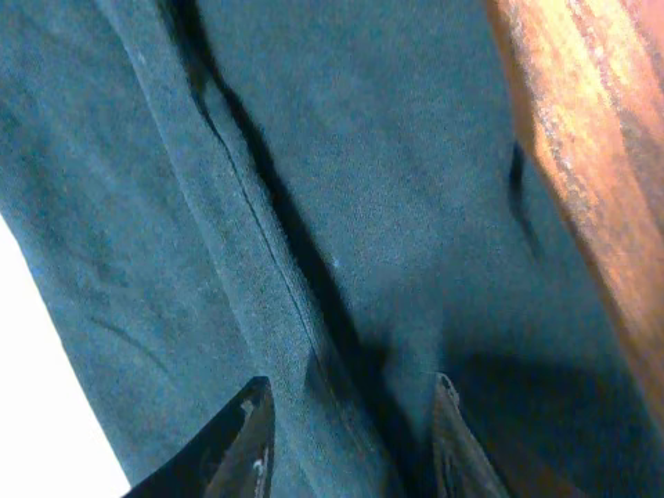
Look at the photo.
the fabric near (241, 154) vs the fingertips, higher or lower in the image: Higher
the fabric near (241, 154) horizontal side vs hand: Left
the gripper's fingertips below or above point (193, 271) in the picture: Below
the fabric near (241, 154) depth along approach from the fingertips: 4.4 centimetres
